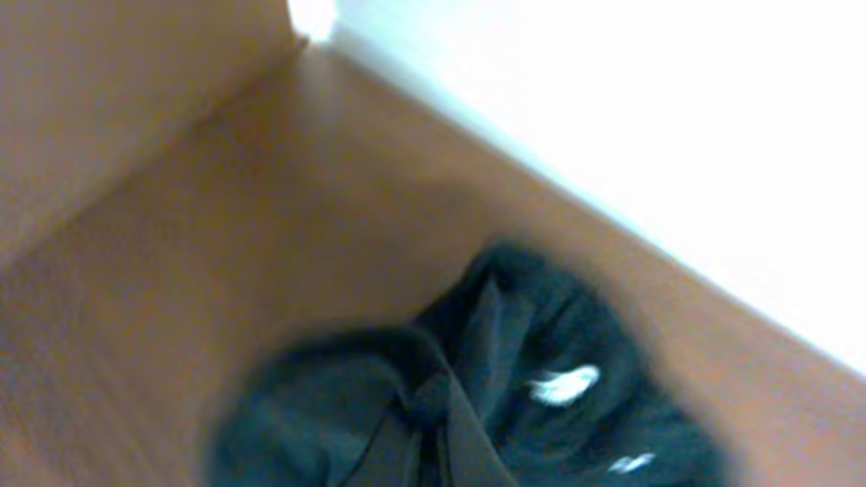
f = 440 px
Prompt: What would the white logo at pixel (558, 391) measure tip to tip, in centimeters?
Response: I make the white logo at pixel (558, 391) about 4.8 cm.

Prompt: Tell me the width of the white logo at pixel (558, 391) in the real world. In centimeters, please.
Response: The white logo at pixel (558, 391): about 2.2 cm.

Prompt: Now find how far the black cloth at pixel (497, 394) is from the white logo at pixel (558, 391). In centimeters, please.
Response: Roughly 4.4 cm in a straight line.

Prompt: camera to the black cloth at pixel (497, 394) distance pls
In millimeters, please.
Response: I'd estimate 309 mm.

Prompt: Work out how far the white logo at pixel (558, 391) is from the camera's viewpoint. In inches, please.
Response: Its depth is about 12.3 in.

